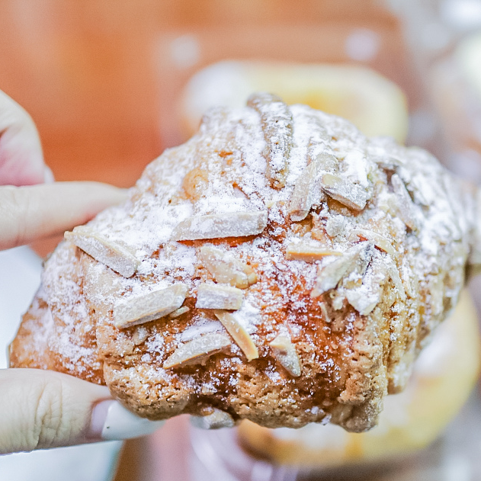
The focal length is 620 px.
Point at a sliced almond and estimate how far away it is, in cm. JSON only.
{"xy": [274, 134], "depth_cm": 15.0}
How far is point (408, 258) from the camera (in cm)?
15.2
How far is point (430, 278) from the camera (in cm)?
15.6
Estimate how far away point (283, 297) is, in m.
0.142
